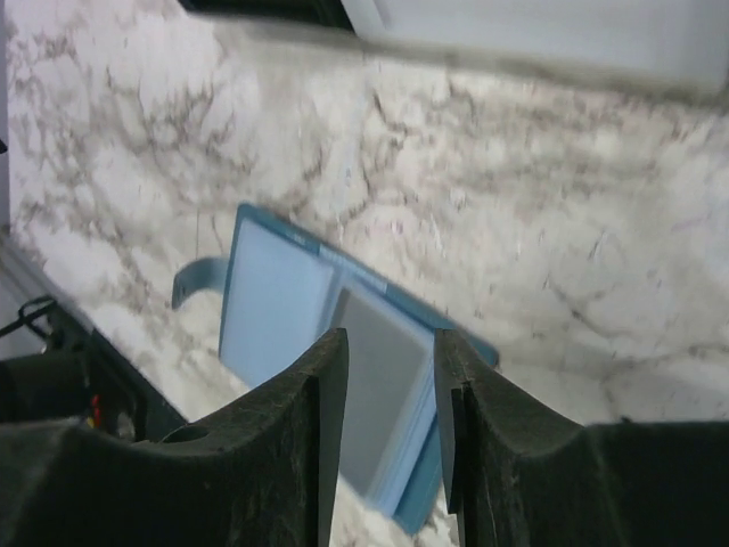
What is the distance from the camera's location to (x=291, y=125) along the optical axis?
25.6 centimetres

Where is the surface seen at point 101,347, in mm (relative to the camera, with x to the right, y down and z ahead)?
(-232, 66, 463)

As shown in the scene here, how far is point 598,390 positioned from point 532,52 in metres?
0.111

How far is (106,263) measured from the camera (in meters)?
0.437

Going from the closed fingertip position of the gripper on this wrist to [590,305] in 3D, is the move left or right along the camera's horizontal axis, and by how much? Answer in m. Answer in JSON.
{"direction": "right", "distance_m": 0.068}

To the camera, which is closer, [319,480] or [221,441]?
[221,441]

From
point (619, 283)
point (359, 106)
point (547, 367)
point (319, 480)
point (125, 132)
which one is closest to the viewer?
point (319, 480)

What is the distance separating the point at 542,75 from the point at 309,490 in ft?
0.487

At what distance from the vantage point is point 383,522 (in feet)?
0.794

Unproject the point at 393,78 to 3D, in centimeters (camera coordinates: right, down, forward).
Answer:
(1.3, -8.3, 20.8)

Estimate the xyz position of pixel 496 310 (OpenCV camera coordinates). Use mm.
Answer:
(51, 14, 186)

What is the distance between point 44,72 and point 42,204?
0.419 feet

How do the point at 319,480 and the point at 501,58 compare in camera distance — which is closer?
the point at 319,480

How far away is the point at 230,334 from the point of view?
28.7 centimetres

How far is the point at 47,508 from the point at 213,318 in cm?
30.4

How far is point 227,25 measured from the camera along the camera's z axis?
11.17 inches

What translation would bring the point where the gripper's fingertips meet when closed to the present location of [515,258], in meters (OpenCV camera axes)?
(0.047, -0.025, 0.029)

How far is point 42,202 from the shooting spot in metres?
0.527

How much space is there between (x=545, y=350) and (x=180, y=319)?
26.8 centimetres

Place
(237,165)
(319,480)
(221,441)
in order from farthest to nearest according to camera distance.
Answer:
1. (237,165)
2. (319,480)
3. (221,441)

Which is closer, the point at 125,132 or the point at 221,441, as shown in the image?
the point at 221,441

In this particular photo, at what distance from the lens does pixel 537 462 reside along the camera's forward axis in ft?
0.135

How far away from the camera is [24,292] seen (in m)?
0.600

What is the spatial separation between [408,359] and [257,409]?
12.5 cm

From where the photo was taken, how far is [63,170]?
1.570 ft

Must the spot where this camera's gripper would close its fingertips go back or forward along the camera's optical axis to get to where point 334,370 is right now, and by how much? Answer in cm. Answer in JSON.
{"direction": "back", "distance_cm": 3.2}

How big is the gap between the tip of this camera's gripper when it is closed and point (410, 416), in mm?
74
